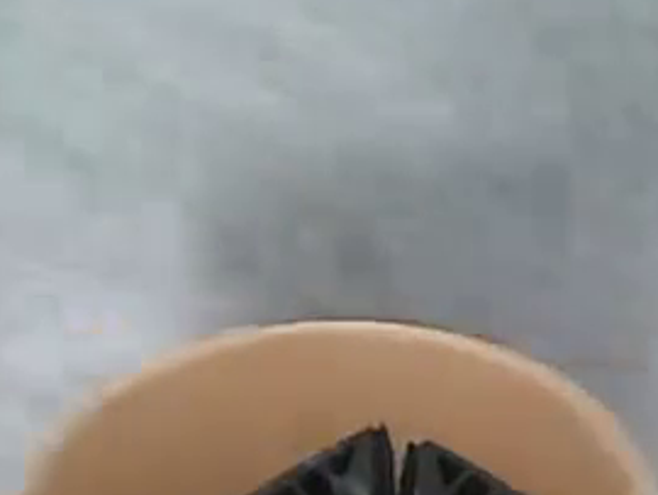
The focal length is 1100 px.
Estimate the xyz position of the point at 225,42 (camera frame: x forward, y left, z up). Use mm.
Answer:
(161, 14, 29)

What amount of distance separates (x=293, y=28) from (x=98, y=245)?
0.044m

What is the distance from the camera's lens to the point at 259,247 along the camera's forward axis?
16.8 cm

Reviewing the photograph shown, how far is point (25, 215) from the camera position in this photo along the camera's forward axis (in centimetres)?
17.2

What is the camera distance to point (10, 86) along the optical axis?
168 mm

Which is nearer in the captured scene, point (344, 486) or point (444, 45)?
point (344, 486)

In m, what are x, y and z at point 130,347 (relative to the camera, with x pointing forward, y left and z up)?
(0.175, 0.030, -0.016)

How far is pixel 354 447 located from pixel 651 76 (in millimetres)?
69

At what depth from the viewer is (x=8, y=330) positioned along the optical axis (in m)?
0.177

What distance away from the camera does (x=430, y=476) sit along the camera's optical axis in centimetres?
11.9

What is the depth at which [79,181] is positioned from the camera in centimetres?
17.0

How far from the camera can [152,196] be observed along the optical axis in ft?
0.553

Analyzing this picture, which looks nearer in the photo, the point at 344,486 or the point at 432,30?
the point at 344,486

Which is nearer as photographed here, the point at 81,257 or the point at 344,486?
the point at 344,486

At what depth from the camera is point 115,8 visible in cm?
16.3

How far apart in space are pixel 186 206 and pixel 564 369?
62 millimetres

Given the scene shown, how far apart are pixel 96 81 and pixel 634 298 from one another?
85 millimetres
